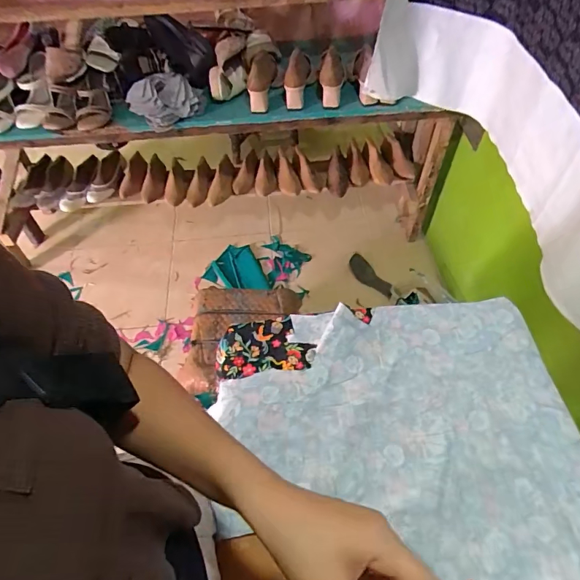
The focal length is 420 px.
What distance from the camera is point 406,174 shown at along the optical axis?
1.520 meters

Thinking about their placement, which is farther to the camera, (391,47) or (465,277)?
(465,277)

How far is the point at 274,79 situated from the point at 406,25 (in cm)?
36.1

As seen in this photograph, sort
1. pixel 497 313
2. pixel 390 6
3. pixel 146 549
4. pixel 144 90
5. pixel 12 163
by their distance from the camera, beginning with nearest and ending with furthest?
pixel 146 549
pixel 497 313
pixel 390 6
pixel 144 90
pixel 12 163

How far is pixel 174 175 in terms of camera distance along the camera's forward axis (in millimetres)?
1492

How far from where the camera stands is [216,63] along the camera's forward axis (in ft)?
3.729

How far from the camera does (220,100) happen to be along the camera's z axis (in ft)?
3.910

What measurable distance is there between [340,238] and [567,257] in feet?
3.150

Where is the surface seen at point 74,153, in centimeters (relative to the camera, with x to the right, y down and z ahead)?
(-73.9, -46.8, 145.8)

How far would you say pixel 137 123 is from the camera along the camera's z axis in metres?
1.143

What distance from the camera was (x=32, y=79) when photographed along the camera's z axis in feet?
3.738

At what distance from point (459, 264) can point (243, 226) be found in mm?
831

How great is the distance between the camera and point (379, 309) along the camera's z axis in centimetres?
67.4

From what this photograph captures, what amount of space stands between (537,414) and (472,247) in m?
0.935

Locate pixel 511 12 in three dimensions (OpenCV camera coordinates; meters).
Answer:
(0.505, -0.631, 0.946)

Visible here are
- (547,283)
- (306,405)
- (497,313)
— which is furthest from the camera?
(547,283)

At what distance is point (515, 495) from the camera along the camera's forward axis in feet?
1.690

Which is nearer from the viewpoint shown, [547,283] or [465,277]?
[547,283]

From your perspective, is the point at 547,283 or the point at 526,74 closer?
the point at 547,283

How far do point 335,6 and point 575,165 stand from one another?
3.303 ft

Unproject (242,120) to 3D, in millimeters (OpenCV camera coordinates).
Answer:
(-128, -462, 1146)

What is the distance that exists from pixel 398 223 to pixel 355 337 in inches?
45.70

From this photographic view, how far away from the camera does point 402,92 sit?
3.653ft
